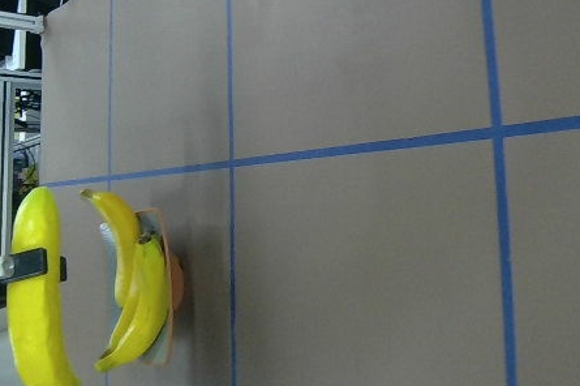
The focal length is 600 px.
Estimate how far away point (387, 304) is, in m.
0.59
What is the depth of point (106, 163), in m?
1.13
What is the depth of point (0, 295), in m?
0.55
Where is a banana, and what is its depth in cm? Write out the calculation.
Location: (33, 299)
Edges: (7, 301), (59, 294)
Size in the image = √((59 - 7)² + (301 - 294)²) = 52 px
True size ≈ 4.4 cm
Distance = focal length × true size / size in the image = 600 × 4.4 / 52 = 50.8 cm
